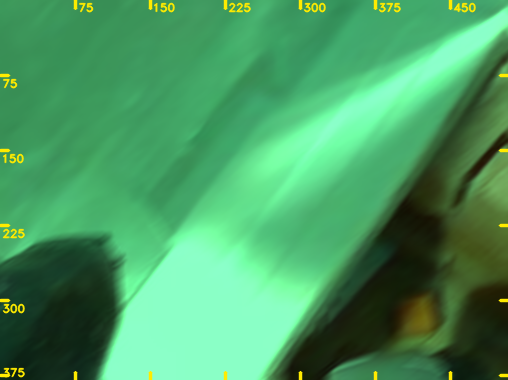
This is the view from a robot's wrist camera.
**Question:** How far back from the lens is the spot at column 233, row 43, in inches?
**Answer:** 15.0

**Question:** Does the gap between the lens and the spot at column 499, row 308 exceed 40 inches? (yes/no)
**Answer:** no

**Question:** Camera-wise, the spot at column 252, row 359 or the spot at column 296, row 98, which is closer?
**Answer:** spot at column 252, row 359

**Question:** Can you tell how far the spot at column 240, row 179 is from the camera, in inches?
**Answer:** 16.4

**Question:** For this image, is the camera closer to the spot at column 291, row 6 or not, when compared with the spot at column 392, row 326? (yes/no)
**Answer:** yes

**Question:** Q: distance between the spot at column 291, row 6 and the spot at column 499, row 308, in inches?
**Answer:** 12.1

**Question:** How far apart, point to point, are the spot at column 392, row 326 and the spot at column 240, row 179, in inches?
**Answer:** 10.8

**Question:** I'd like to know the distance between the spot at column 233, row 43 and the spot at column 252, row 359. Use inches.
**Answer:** 6.5

